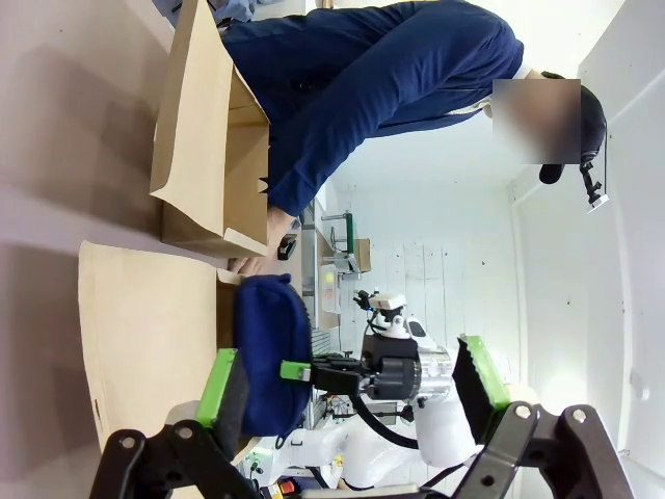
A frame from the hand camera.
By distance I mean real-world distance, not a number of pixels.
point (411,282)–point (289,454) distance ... 2.94 m
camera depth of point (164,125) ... 0.27 m
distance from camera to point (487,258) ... 3.65 m
